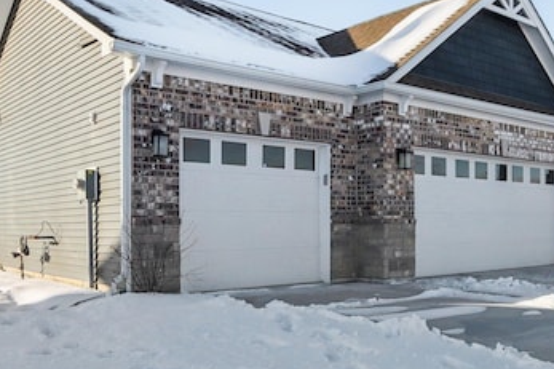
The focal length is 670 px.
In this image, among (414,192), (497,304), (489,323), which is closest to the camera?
(489,323)

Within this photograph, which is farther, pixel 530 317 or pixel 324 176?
pixel 324 176

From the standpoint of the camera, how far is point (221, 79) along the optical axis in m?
10.4

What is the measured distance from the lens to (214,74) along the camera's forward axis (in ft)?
33.8

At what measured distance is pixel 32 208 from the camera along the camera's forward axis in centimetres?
1363

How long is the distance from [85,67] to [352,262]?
562cm

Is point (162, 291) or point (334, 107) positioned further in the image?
point (334, 107)

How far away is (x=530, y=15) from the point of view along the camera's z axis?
1472cm

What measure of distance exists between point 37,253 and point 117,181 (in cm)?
435

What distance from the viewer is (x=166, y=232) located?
388 inches

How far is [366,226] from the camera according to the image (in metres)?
12.0

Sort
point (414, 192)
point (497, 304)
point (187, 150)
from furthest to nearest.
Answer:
point (414, 192), point (187, 150), point (497, 304)

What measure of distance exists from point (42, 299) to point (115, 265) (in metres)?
1.02

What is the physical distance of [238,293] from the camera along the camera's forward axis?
10.2 m

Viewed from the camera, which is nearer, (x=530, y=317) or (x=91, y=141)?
(x=530, y=317)

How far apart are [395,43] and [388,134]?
259 centimetres

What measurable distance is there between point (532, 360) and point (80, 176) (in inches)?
297

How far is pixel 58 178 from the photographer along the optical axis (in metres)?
12.3

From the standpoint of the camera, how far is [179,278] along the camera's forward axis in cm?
994

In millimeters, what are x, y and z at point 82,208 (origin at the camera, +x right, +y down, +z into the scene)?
(-3093, 362, 11240)

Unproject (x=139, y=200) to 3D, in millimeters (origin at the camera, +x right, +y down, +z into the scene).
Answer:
(-1892, 207, 9678)

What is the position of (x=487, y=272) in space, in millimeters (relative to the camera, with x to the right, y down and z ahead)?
(4351, 1817, 13766)

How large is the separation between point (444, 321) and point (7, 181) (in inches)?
433
